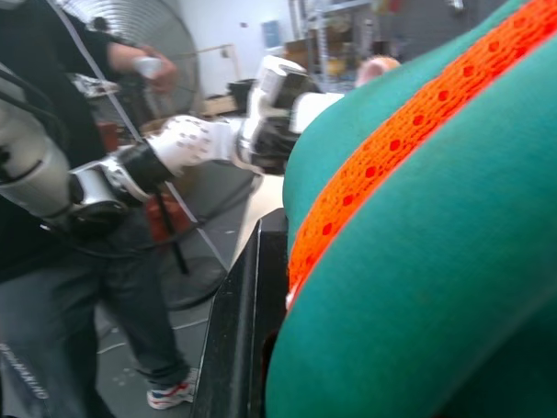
If you measured straight from the point at (92, 297) to the point at (164, 134) with a ruler, what would you get? In cm, please. Answer: approx. 44 cm
How far does the camera sit from the point at (274, 235)? In cm, please. Answer: approx. 8 cm
Camera-to-point at (121, 304) range? In cm, please. Answer: approx. 82 cm
distance from camera to the point at (92, 297)? In cm, please. Answer: approx. 69 cm
So how far away from us is the point at (303, 368) in this picture? In cm, please. Answer: approx. 6 cm
The point at (255, 157) is how far from the camera? In cm, please. Answer: approx. 39 cm
